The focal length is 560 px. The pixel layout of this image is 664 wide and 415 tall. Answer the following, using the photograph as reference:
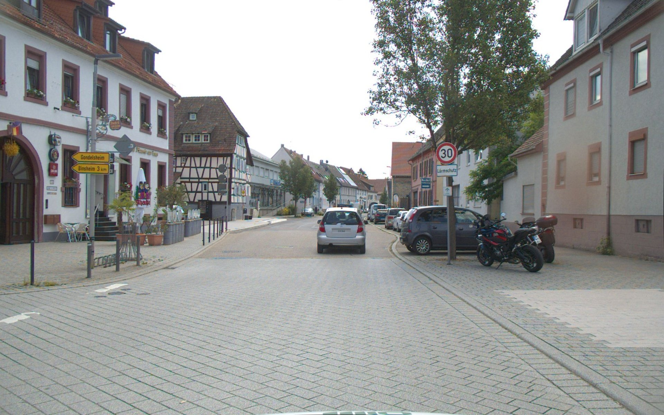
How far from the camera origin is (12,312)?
812 cm

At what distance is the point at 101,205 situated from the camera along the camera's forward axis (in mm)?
26594

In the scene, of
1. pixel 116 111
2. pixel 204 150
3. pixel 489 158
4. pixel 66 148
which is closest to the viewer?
pixel 66 148

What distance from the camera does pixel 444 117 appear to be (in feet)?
53.2

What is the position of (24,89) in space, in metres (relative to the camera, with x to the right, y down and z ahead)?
(-11.60, -4.06, 20.66)

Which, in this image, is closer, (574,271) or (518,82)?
(574,271)

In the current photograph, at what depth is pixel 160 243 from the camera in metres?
22.2

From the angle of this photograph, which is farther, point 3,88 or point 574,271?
point 3,88

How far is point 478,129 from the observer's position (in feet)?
54.7

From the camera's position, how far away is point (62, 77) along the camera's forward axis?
23.0m

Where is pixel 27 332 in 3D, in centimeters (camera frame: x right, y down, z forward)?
(-378, 149, 679)

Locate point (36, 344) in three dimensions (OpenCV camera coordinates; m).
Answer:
(-3.37, 1.50, 6.26)

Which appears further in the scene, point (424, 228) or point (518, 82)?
point (424, 228)

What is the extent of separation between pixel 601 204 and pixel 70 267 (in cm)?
1717

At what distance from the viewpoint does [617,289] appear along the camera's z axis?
416 inches

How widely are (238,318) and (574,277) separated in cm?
805

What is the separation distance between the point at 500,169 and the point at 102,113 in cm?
2172

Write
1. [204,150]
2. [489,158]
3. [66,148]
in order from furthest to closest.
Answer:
[204,150], [489,158], [66,148]

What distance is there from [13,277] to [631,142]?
17.7m

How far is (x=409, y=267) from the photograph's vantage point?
15.1m

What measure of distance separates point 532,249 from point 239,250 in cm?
1141

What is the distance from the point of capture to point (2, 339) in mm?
6440

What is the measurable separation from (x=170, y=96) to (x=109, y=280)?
23051 mm
